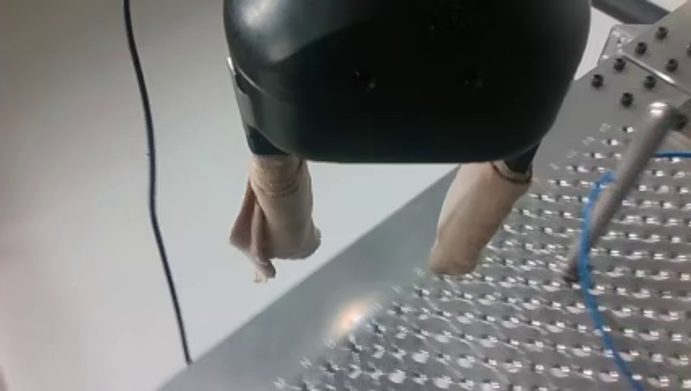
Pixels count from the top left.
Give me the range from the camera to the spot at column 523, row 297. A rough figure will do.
33 cm
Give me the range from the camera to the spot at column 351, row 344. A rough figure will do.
33 cm
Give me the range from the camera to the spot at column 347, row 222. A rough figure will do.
38 cm
